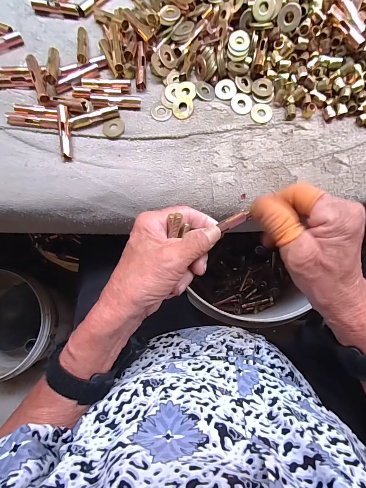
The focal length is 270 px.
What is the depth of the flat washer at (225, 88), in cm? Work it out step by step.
Edge pixels: (214, 90), (236, 90)
Actual size ≈ 2.3 cm
Apparent size = 236 − 214 = 22 px
Distance = focal length × actual size / apparent size = 270 × 2.3 / 22 = 28.2 cm
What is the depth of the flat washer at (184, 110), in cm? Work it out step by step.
Edge pixels: (183, 97), (183, 120)
Actual size ≈ 2.3 cm
Apparent size = 120 − 97 = 23 px
Distance = focal length × actual size / apparent size = 270 × 2.3 / 23 = 27.0 cm
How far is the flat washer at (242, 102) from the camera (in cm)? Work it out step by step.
Edge pixels: (241, 93), (241, 115)
Actual size ≈ 2.2 cm
Apparent size = 115 − 93 = 22 px
Distance = focal length × actual size / apparent size = 270 × 2.2 / 22 = 27.0 cm
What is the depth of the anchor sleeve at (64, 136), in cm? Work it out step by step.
Edge pixels: (62, 104), (67, 162)
Actual size ≈ 5.5 cm
Apparent size = √((67 − 62)² + (162 − 104)²) = 58 px
Distance = focal length × actual size / apparent size = 270 × 5.5 / 58 = 25.6 cm
